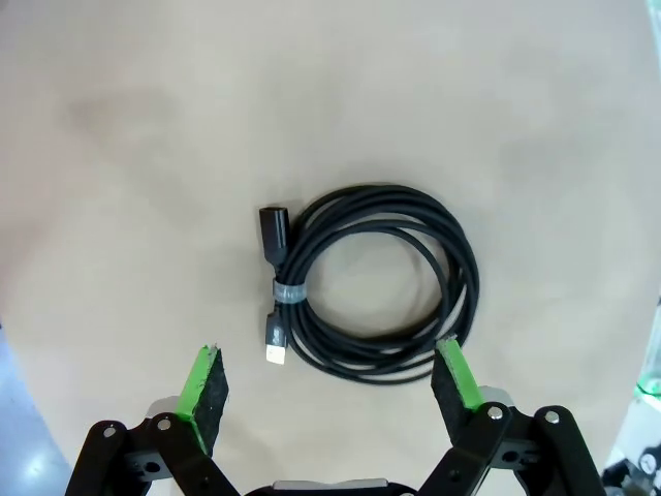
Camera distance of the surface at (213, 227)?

21.9 centimeters

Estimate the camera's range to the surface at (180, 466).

7.7 centimeters

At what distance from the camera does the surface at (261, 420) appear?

25.9 centimeters

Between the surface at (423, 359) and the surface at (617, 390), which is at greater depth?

the surface at (617, 390)

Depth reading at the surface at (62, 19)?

17.2 centimeters

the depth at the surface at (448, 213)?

21.8 centimeters

